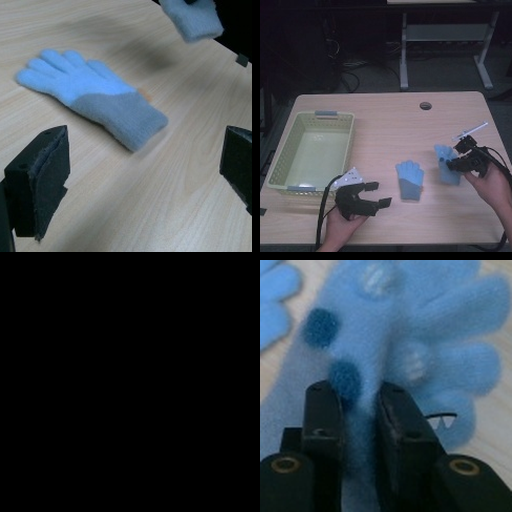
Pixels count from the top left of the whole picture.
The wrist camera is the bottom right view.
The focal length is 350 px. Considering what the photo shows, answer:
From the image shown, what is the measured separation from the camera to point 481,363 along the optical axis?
120 millimetres

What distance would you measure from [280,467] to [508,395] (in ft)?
0.53

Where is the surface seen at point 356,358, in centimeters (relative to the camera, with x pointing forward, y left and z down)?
(8.7, 0.7, -0.7)

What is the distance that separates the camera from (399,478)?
7.5 cm

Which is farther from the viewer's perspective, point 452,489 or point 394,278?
point 394,278

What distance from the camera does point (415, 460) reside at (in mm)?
75

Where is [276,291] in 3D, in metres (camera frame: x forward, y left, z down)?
(0.198, 0.063, -0.055)

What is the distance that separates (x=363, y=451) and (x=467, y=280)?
56mm

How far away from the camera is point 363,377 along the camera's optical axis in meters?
0.09

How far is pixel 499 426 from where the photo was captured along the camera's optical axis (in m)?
0.20

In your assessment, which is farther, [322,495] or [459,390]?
[459,390]

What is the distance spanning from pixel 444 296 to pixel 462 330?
0.01m

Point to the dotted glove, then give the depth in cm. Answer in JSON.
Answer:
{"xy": [413, 325], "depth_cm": 9.9}

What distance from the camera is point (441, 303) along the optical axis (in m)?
0.10

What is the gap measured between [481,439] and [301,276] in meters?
0.14

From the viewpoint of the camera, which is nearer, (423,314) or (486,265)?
(423,314)

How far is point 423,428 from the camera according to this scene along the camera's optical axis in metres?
0.08

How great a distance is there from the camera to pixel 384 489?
0.08 m
